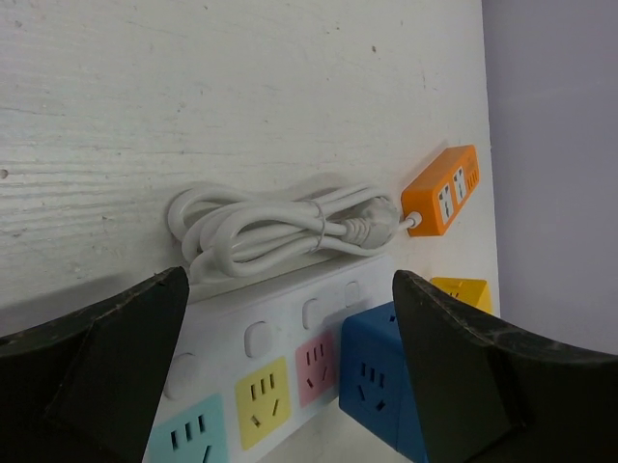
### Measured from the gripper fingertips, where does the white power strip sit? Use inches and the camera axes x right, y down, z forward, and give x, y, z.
(-0.7, 1.2, 0.9)

